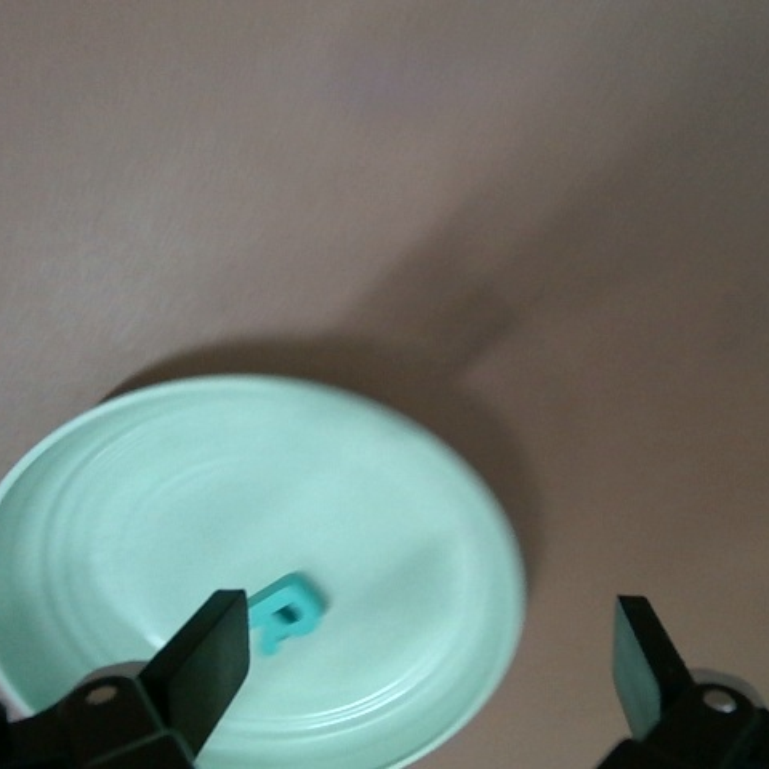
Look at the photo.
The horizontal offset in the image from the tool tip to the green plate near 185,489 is 4in to the left.
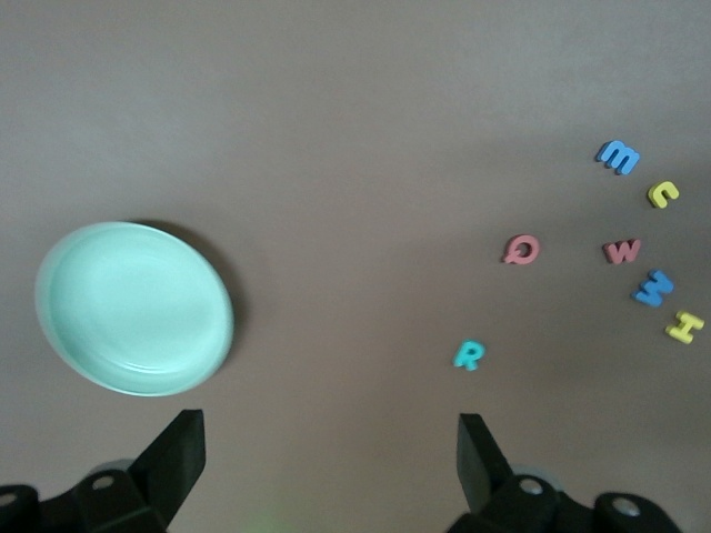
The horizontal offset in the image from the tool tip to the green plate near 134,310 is 9in to the left.
